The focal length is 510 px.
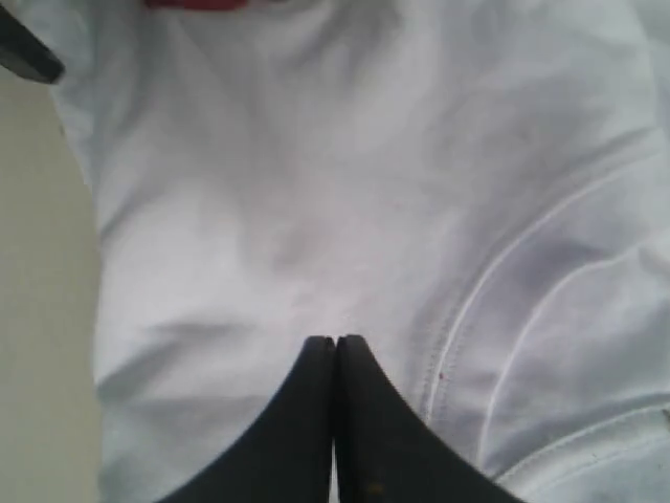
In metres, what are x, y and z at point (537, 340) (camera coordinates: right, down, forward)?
(0.065, 0.034, 0.165)

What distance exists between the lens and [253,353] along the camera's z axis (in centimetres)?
19.0

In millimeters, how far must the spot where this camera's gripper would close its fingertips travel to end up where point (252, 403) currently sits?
80

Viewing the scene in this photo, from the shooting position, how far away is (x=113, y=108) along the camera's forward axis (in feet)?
0.664

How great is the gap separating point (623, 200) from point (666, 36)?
53mm

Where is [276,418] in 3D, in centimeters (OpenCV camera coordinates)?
(-0.9, 2.9, 8.2)

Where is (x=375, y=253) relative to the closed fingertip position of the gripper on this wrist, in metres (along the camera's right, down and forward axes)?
(0.015, -0.025, 0.062)

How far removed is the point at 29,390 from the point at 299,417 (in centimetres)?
18.1

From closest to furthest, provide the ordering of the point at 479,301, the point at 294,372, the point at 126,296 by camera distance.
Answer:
1. the point at 294,372
2. the point at 479,301
3. the point at 126,296

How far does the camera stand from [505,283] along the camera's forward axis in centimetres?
16.9

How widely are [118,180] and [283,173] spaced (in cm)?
6.4

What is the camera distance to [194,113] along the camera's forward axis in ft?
0.662

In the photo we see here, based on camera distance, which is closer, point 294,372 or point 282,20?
point 294,372

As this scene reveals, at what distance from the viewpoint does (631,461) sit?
155 mm

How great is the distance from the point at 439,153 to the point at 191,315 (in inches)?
4.30

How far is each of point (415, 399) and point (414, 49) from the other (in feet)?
0.391

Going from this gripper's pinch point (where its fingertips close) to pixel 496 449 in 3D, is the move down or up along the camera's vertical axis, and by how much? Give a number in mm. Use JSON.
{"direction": "down", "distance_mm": 37}

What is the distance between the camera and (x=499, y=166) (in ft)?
0.566

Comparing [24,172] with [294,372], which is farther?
[24,172]

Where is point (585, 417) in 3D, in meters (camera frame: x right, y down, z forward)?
(0.077, 0.056, 0.159)

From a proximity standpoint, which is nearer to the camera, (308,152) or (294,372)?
(294,372)

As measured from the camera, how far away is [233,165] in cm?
19.8

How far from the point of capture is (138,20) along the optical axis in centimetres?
20.7

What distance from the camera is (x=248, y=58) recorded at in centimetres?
19.8

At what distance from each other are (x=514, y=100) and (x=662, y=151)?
46 millimetres

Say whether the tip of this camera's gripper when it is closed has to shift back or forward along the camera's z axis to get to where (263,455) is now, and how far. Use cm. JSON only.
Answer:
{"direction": "back", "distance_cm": 4.9}

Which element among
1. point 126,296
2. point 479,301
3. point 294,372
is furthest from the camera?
point 126,296
